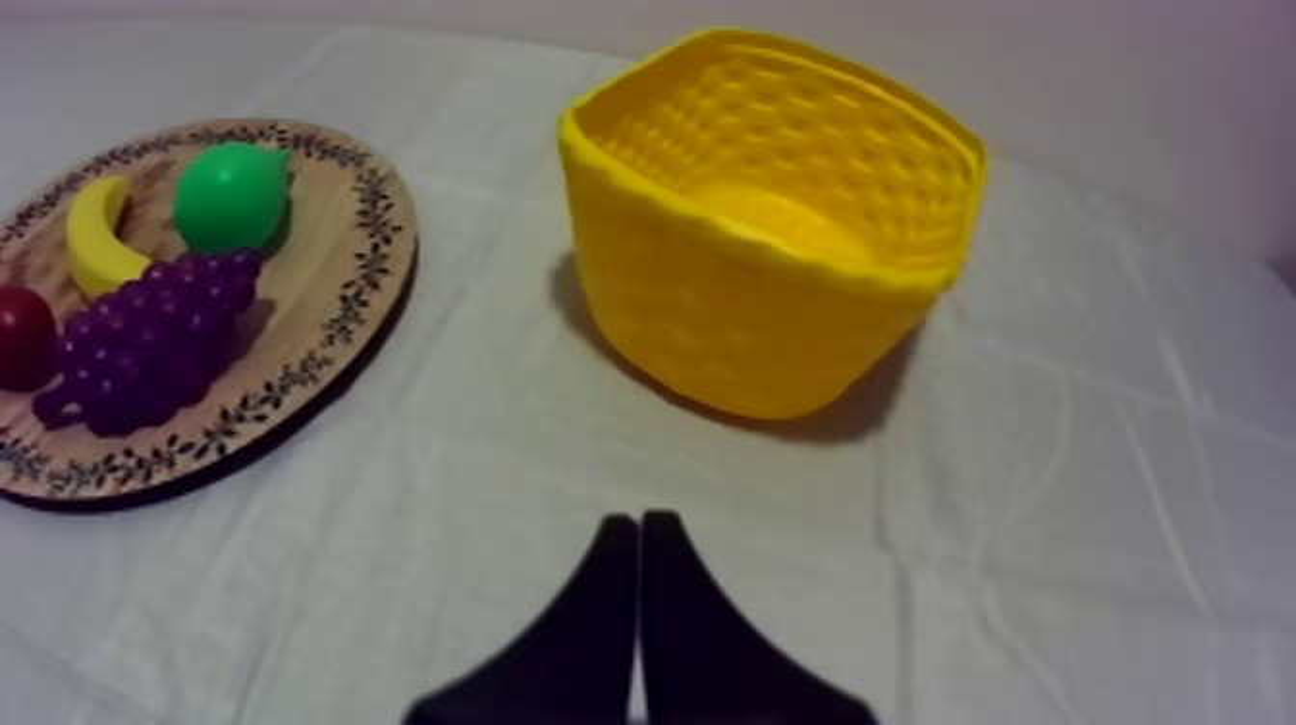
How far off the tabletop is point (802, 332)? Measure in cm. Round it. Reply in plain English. Its height is 7 cm.
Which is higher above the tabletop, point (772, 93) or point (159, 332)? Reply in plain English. It's point (772, 93).
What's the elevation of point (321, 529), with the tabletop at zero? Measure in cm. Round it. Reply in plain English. Its height is 0 cm.
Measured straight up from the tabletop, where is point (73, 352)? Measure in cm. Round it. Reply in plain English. It's 4 cm up.
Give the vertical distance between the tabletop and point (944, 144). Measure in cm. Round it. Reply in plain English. It's 9 cm up.
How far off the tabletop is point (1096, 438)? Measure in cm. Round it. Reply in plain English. Its height is 0 cm.
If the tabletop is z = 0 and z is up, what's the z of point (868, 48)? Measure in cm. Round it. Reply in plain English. Its height is 6 cm.
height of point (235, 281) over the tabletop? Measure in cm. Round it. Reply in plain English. Its height is 4 cm.
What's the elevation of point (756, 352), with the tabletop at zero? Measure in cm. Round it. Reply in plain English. It's 5 cm up.
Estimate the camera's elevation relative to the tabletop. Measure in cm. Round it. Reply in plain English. The camera is at 26 cm.
